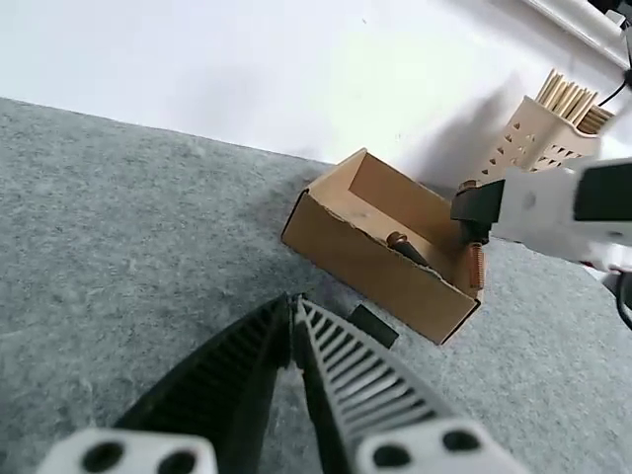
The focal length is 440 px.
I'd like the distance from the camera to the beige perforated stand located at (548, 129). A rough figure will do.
19 inches
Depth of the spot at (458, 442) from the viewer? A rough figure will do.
3 inches
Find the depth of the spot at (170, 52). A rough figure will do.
15 inches
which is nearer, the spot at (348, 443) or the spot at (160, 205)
the spot at (348, 443)
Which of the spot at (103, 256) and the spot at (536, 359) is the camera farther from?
the spot at (536, 359)
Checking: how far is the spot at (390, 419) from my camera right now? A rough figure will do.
3 inches
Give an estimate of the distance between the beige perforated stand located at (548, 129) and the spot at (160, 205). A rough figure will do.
16 inches
